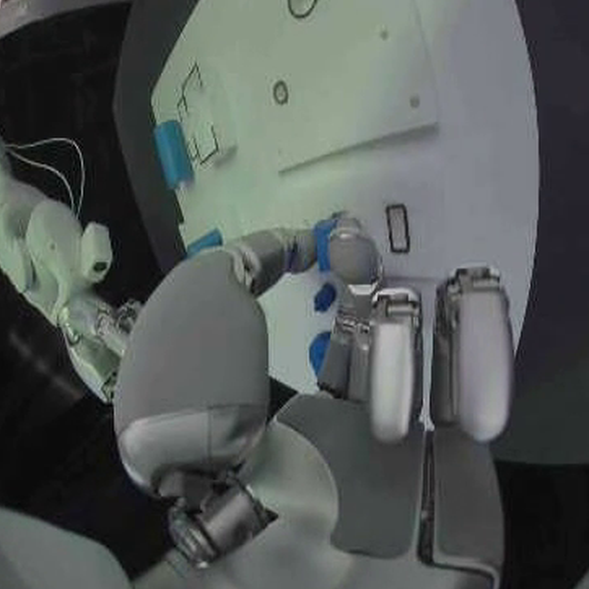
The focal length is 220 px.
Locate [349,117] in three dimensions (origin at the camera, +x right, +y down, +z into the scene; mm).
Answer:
(30, -78, 105)

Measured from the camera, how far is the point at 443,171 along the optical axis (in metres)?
0.09

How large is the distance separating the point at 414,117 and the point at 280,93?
0.09 metres

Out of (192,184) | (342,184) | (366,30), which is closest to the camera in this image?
(366,30)

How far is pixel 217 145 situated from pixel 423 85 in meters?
0.16

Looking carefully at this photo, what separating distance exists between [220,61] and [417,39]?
6.24 inches

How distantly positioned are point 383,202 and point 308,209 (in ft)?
0.18

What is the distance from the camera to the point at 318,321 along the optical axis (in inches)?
8.26

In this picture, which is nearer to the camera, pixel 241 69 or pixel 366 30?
pixel 366 30

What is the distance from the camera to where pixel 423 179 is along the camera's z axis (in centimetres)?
9.7

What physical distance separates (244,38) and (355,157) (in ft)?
0.38

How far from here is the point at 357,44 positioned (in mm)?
83

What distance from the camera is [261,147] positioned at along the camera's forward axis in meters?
0.15

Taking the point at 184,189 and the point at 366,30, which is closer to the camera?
the point at 366,30

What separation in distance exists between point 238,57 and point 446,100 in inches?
5.95

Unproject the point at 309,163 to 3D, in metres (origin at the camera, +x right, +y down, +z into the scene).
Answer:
(0.010, -0.069, 0.136)

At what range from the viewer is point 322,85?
10.5cm

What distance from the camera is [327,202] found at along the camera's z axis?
0.14m

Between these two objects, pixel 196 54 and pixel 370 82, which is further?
pixel 196 54

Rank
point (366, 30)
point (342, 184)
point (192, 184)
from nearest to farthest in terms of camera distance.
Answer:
point (366, 30)
point (342, 184)
point (192, 184)

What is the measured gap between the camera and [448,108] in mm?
75

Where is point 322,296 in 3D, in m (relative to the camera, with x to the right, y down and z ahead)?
(0.022, 0.002, 0.173)

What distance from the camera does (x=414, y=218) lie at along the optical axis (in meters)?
0.11
